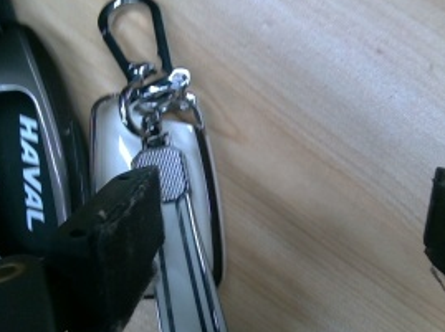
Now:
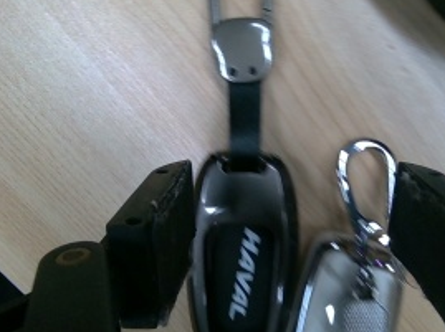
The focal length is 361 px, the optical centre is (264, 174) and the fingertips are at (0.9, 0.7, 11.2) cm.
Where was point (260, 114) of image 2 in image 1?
out of view
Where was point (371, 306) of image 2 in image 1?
[162, 152]
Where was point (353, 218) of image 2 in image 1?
[123, 68]
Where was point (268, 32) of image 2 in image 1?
out of view
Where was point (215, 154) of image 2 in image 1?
out of view
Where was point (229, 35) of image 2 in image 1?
out of view
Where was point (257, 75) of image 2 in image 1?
out of view
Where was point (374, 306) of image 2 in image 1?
[166, 151]
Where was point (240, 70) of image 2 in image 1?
out of view
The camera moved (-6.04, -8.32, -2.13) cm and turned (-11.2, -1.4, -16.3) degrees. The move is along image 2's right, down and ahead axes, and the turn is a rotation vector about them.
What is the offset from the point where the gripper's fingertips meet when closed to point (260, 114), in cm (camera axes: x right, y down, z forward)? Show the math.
Same point in image 1: out of view, so can't triangulate
Depth by eye ~ 12.1 cm
Right of the camera = (x - centre x) * depth / focal length = (260 - 264) * 12.1 / 361 = -0.1 cm
Down from the camera = (y - centre y) * depth / focal length = (114 - 174) * 12.1 / 361 = -2.0 cm
Offset = (right, down, depth) - fingertips = (-0.1, -2.0, 12.1) - (0.9, 0.7, 11.2) = (-1.0, -2.7, 0.9) cm
Between the fingers? no
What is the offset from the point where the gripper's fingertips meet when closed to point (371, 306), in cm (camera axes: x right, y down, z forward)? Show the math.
Same point in image 1: (162, 152)
Lens distortion: small
Without the rotation = (162, 152) rotated by (11.2, 1.4, 16.3) degrees = (188, 53)
Disparity in y = 53 - 306 = -253 px
Pixels from centre = 53 - 174 = -121 px
Depth = (focal length * move down - pixels from centre * move ahead) / disparity = (361 * (-8.32) - (-121) * (-2.13)) / (-253) = (-3003.52 - 257.73) / (-253) = -3261.25 / (-253) = 12.9 cm
Right of the camera = (x - centre x) * depth / focal length = (371 - 264) * 12.9 / 361 = 3.8 cm
Down from the camera = (y - centre y) * depth / focal length = (306 - 174) * 12.9 / 361 = 4.7 cm
Offset = (right, down, depth) - fingertips = (3.8, 4.7, 12.9) - (0.9, 0.7, 11.2) = (2.9, 4.0, 1.7) cm
Between the fingers? no
